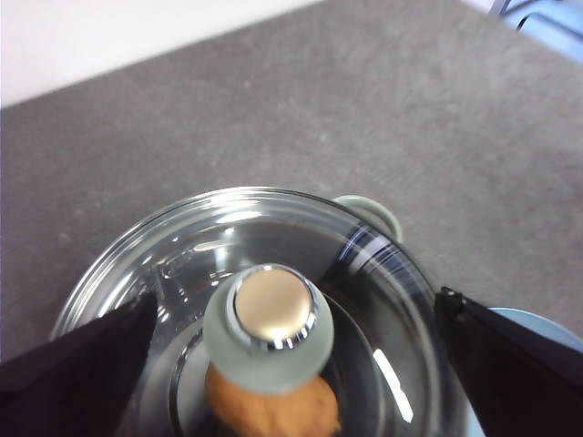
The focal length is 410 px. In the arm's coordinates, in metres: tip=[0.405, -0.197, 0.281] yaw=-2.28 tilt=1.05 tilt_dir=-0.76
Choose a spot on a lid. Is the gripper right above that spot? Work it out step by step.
Lid: pixel (387, 373)
Spot straight below the gripper: (281, 397)
Error right in the picture ≈ 0.084 m
Error up in the picture ≈ 0.046 m
Picture right, in the arm's axes = (cos(yaw), sin(yaw)) = (cos(-2.28), sin(-2.28)) = (-0.651, -0.759)
Picture up, in the arm's axes = (-sin(yaw), cos(yaw)) = (0.759, -0.651)
Move = error right × picture right + error up × picture up = 0.084 × (-0.651, -0.759) + 0.046 × (0.759, -0.651) = (-0.020, -0.094) m
Goal = tip + move = (0.405, -0.197) + (-0.020, -0.094) = (0.385, -0.291) m
Length of the move = √((-0.020)² + (-0.094)²) = 0.096 m
Lined up (within 0.02 m)? 0.096 ≥ 0.02, so no
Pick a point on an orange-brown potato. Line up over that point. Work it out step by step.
Orange-brown potato: pixel (304, 411)
Spot straight below the gripper: (281, 397)
Error right in the picture ≈ 0.017 m
Error up in the picture ≈ 0.009 m, after correcting for the viewing angle (in raw pixels, the point is below the landing spot)
Picture right, in the arm's axes = (cos(yaw), sin(yaw)) = (cos(-2.28), sin(-2.28)) = (-0.651, -0.759)
Picture up, in the arm's axes = (-sin(yaw), cos(yaw)) = (0.759, -0.651)
Move = error right × picture right + error up × picture up = 0.017 × (-0.651, -0.759) + 0.009 × (0.759, -0.651) = (-0.004, -0.019) m
Goal = tip + move = (0.405, -0.197) + (-0.004, -0.019) = (0.401, -0.216) m
Length of the move = √((-0.004)² + (-0.019)²) = 0.019 m
Already lined up (within 0.02 m)? 0.019 < 0.02, so yes
